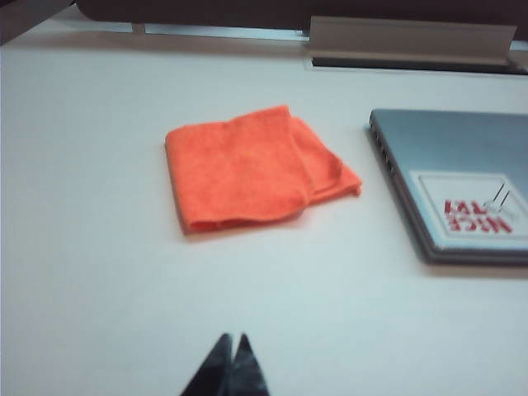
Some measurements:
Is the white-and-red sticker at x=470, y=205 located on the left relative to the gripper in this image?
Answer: No.
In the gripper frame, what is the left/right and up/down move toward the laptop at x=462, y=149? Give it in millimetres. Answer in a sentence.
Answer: The gripper should go 201 mm right and 63 mm down.
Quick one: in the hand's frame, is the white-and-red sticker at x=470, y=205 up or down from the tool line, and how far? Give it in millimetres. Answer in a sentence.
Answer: Go 78 mm down.
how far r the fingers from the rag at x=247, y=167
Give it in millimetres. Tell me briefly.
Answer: Around 272 mm, I'd say.
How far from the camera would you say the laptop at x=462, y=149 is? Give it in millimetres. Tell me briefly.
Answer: Estimated at 384 mm.
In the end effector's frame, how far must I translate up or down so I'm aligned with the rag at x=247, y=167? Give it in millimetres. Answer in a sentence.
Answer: In the gripper's own frame, the vertical correction needed to align with the rag at x=247, y=167 is 67 mm down.
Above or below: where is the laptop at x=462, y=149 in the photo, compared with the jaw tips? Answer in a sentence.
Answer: In the photo, the laptop at x=462, y=149 is above the jaw tips.
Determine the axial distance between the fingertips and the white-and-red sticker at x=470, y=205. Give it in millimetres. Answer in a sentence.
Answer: The white-and-red sticker at x=470, y=205 is 208 mm ahead.
